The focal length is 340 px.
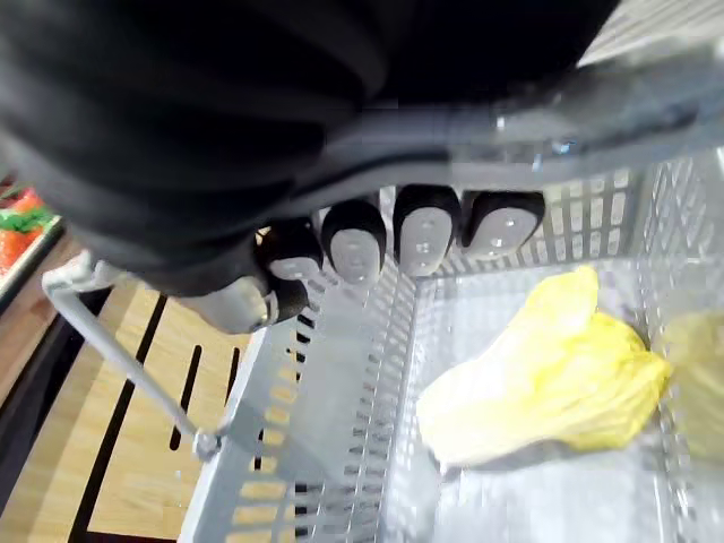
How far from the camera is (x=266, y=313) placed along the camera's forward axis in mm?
99

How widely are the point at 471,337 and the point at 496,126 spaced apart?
0.920 feet

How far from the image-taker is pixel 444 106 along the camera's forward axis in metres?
0.063

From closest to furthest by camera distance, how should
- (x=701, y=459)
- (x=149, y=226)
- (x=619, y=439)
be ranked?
(x=149, y=226) → (x=701, y=459) → (x=619, y=439)

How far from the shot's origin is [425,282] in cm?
37.4

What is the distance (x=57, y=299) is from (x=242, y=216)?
4.47 inches

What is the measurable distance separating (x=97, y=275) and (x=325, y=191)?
0.266 ft

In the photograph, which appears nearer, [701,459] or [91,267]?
[91,267]

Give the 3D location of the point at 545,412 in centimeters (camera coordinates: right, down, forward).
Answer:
(12.8, 8.5, 22.7)

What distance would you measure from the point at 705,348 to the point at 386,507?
241 millimetres

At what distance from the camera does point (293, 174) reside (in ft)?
0.216

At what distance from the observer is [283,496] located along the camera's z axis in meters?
0.206

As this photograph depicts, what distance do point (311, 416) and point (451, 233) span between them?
19.0 cm

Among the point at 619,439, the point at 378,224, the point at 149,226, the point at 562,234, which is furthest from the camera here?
the point at 562,234

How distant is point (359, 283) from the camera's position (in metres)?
0.102

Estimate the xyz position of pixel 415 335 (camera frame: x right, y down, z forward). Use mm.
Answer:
(64, 52, 350)

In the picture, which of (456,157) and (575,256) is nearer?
(456,157)

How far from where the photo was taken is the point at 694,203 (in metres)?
0.168

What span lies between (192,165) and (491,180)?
2.14 inches

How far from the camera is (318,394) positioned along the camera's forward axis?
24.5cm

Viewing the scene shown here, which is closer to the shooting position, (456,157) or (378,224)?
(456,157)

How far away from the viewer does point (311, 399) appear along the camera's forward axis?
0.782 ft

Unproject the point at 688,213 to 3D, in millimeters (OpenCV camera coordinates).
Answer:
(176, -38, 176)
